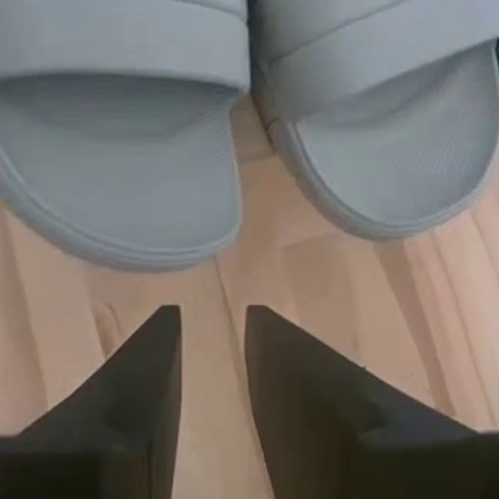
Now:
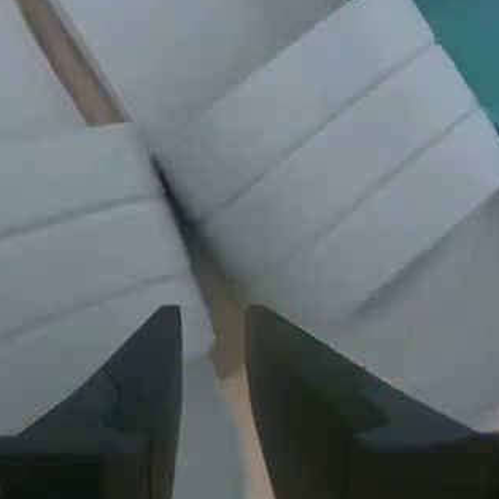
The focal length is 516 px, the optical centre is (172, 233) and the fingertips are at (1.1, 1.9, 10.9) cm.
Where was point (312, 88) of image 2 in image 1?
out of view
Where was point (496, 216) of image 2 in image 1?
[482, 81]
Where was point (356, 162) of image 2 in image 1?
out of view
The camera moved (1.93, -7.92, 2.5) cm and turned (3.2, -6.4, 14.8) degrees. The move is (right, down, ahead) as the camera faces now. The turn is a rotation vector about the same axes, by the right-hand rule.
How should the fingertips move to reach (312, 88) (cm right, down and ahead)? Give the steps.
In image 1: out of view, so can't triangulate
Estimated depth ≈ 14.6 cm
Right of the camera = (x − centre x) × depth / focal length = (312 − 172) × 14.6 / 516 = 4.0 cm
Down from the camera = (y − centre y) × depth / focal length = (88 − 233) × 14.6 / 516 = -4.1 cm
From the fingertips = (right, down, depth) − fingertips = (4.0, -4.1, 14.6) − (1.1, 1.9, 10.9) = (2.9, -6.0, 3.7) cm
If I closed now, would that point be between the fingertips? no
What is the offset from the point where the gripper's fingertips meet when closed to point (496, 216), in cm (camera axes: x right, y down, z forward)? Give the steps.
In image 1: (482, 81)
Lens distortion: small
Corrected for the turn = (482, 81) rotated by (-3.2, 6.4, -14.8) degrees = (509, 17)
Disparity in y = 17 − 216 = -199 px
Pixels from centre = 17 − 233 = -216 px
Depth = (focal length × move down − pixels from centre × move ahead) / disparity = (516 × (-7.92) − (-216) × 2.5) / (-199) = (-4086.72 − (-540)) / (-199) = -3546.72 / (-199) = 17.8 cm
Right of the camera = (x − centre x) × depth / focal length = (496 − 172) × 17.8 / 516 = 11.2 cm
Down from the camera = (y − centre y) × depth / focal length = (216 − 233) × 17.8 / 516 = -0.6 cm
From the fingertips = (right, down, depth) − fingertips = (11.2, -0.6, 17.8) − (1.1, 1.9, 10.9) = (10.1, -2.5, 6.9) cm
If I closed now, would that point be between the fingertips? no
